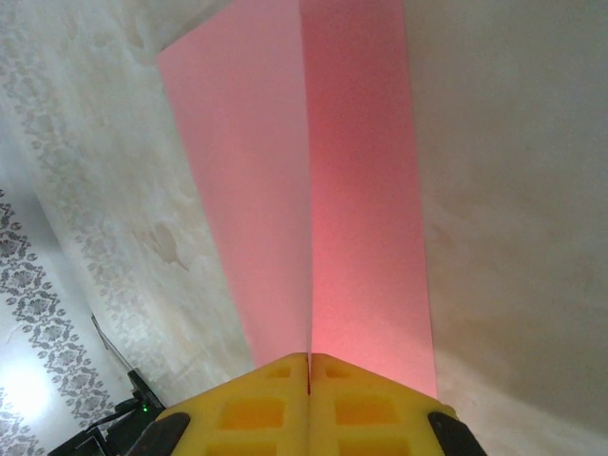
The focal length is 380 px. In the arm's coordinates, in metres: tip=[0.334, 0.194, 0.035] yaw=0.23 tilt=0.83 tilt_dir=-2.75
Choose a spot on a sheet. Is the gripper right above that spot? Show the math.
Sheet: pixel (361, 218)
Spot straight below the gripper: (365, 326)
Gap right in the image: about -0.004 m
Gap up in the image: about 0.034 m
Image right, in the arm's axes = (cos(yaw), sin(yaw)) = (cos(0.23), sin(0.23)) = (0.974, 0.228)
Image up, in the arm's axes = (-sin(yaw), cos(yaw)) = (-0.228, 0.974)
Move = gap right * image right + gap up * image up = -0.004 * (0.974, 0.228) + 0.034 * (-0.228, 0.974) = (-0.012, 0.032) m
New position = tip + move = (0.334, 0.194) + (-0.012, 0.032) = (0.322, 0.226) m
Distance to move = sqrt((-0.012)^2 + 0.032^2) = 0.034 m
Lined up (within 0.02 m)? 0.034 >= 0.02, so no
